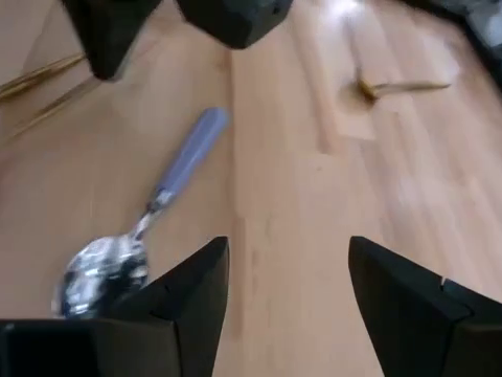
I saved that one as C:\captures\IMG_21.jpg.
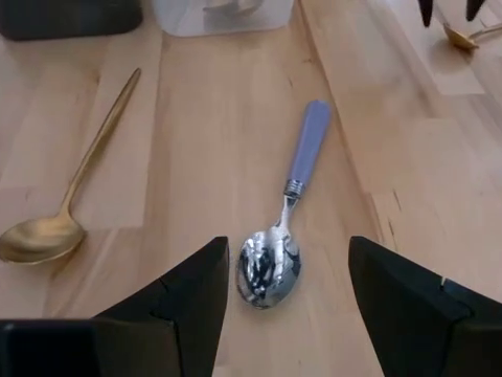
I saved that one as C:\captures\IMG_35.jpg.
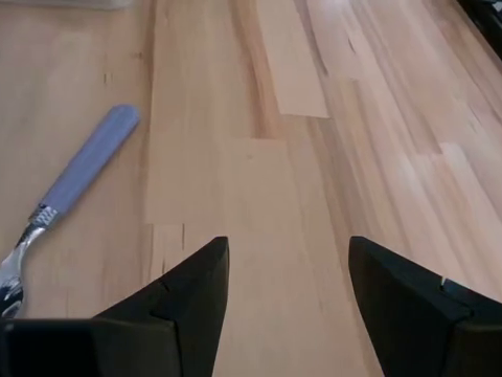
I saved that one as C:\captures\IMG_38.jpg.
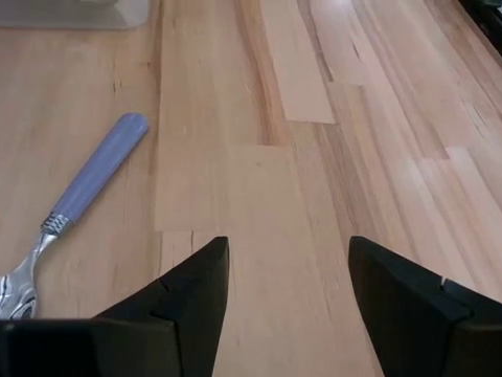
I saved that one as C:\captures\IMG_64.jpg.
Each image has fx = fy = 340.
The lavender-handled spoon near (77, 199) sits 0.13 m from the gripper's fingertips.
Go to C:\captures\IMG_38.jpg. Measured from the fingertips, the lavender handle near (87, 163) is 0.14 m away.
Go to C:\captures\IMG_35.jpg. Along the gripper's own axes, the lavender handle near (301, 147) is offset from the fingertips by 0.02 m to the right, 0.00 m up and 0.13 m forward.
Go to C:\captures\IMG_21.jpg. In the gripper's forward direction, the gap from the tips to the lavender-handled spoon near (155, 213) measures 0.08 m.
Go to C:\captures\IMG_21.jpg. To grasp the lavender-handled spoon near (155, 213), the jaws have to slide left.
